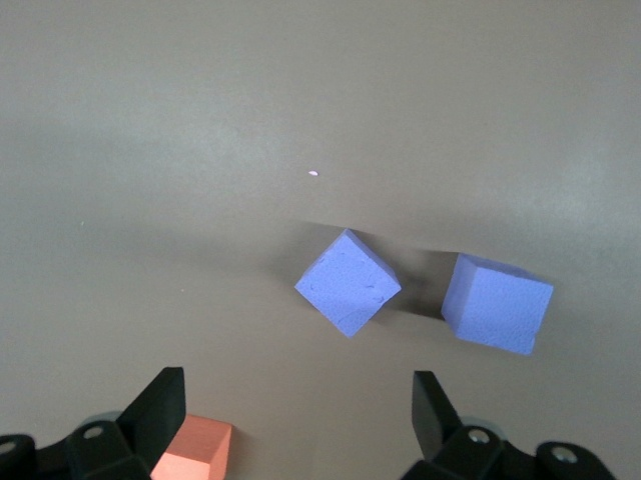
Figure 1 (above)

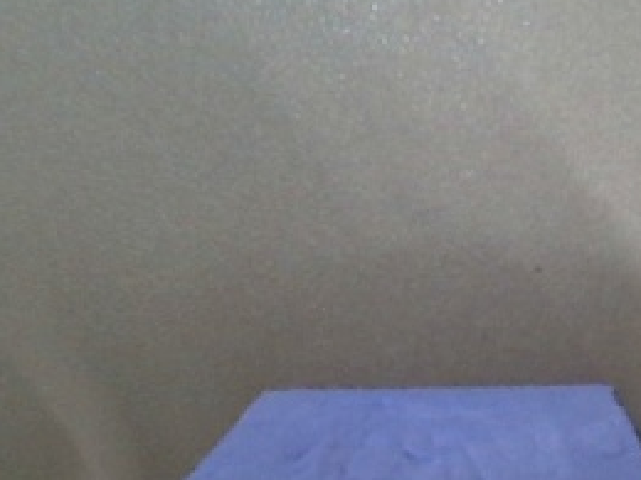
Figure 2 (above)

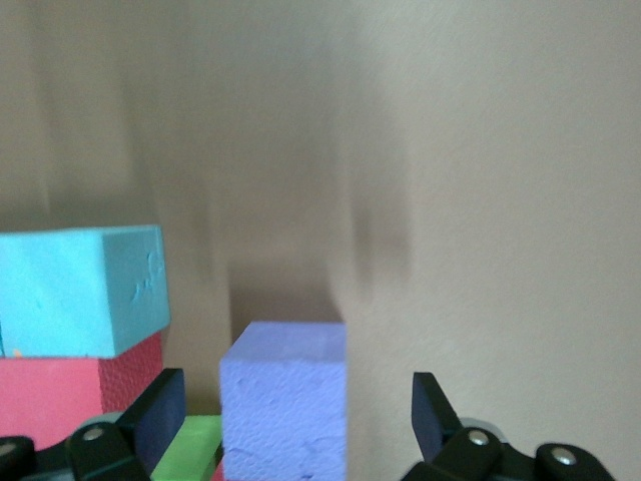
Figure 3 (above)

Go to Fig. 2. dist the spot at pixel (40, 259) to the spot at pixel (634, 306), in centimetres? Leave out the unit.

10.1

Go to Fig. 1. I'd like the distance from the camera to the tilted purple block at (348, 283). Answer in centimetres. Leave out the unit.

30.3

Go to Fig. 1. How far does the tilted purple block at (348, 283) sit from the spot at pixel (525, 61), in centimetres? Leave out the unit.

24.0

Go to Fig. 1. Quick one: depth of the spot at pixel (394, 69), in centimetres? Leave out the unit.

33.4

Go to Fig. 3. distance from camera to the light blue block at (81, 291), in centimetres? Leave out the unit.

18.1

